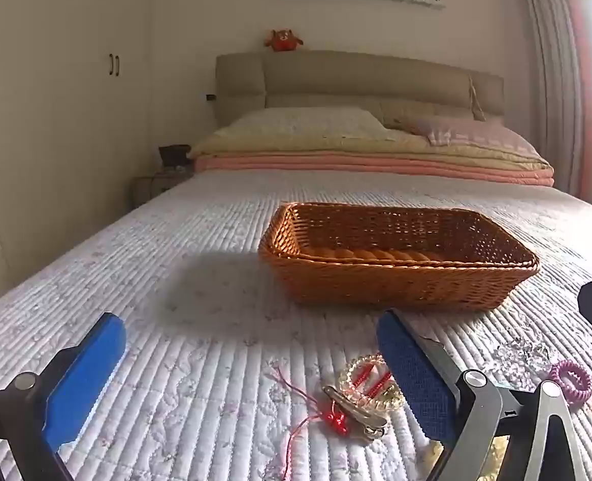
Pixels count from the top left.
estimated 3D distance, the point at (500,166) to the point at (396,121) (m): 0.635
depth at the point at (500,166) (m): 1.186
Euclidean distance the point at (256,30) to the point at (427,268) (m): 1.959
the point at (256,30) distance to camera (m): 1.636
